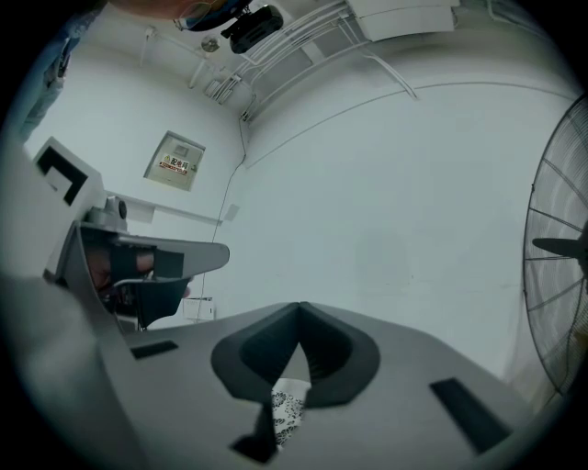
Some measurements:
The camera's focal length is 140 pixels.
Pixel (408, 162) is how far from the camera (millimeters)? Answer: From the viewpoint of this photo, pixel (408, 162) is 518 mm away.
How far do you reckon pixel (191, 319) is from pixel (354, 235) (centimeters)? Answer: The Euclidean distance from pixel (191, 319) to pixel (354, 235) measures 155.4 cm.
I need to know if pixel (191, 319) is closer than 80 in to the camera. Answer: yes
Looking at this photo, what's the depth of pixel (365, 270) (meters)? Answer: From the viewpoint of this photo, pixel (365, 270) is 0.576 m away.
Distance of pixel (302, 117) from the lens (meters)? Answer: Pixel (302, 117) is at a depth of 1.067 m.
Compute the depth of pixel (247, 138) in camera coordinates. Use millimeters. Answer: From where the picture was taken, pixel (247, 138) is about 1661 mm away.
